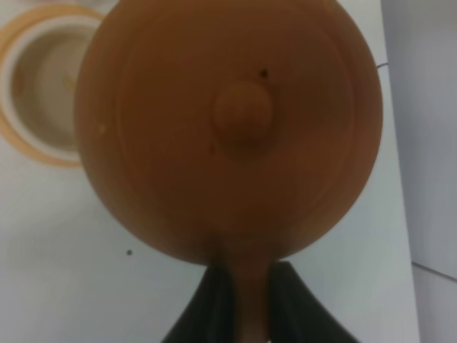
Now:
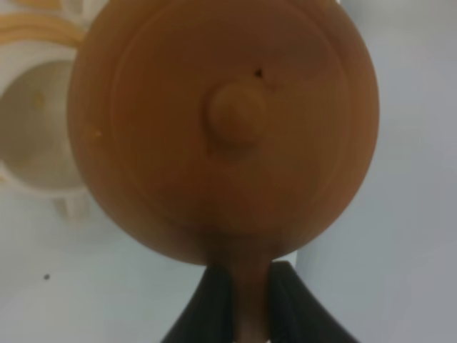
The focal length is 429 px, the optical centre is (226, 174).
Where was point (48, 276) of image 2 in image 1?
[130, 252]
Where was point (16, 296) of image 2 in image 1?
[105, 273]
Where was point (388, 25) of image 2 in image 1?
out of view
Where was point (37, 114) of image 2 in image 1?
[68, 95]
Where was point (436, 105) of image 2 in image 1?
out of view
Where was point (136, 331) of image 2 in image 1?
hidden
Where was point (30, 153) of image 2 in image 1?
[71, 131]
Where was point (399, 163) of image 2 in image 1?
out of view
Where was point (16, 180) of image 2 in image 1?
[51, 149]
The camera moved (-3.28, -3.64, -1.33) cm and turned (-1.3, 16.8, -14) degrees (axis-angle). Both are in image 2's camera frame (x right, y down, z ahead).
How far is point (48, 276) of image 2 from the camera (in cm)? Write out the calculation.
Match in image 1: (130, 252)
Lens distortion: small
Without the rotation = (130, 252) rotated by (1.3, -16.8, 14) degrees = (-32, 206)
Shift in x = -32 - 48 = -80 px
Pixels from centre = -32 - 226 = -258 px
Depth = (focal length * move right - pixels from centre * move ahead) / shift = (429 * (-3.28) - (-258) * (-1.33)) / (-80) = (-1407.12 - 343.14) / (-80) = -1750.26 / (-80) = 21.9 cm
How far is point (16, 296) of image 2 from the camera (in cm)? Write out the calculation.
Match in image 1: (105, 273)
Lens distortion: small
Without the rotation = (105, 273) rotated by (1.3, -16.8, 14) degrees = (-69, 223)
Shift in x = -69 - 16 = -85 px
Pixels from centre = -69 - 226 = -295 px
Depth = (focal length * move right - pixels from centre * move ahead) / shift = (429 * (-3.28) - (-295) * (-1.33)) / (-85) = (-1407.12 - 392.35) / (-85) = -1799.47 / (-85) = 21.2 cm
